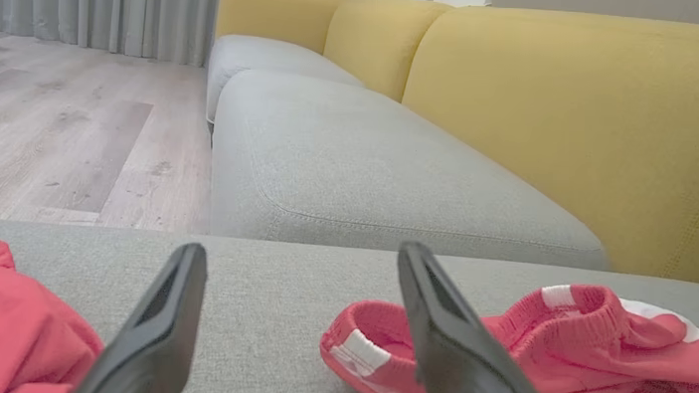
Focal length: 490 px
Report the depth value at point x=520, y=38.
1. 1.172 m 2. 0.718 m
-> 1. 1.172 m
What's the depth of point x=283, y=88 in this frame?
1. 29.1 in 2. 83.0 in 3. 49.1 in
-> 3. 49.1 in
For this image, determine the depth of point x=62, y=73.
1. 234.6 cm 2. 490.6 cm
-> 1. 234.6 cm
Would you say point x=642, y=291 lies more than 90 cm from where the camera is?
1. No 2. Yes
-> 1. No
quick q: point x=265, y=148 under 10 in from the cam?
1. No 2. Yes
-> 1. No
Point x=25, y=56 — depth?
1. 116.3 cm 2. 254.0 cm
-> 2. 254.0 cm
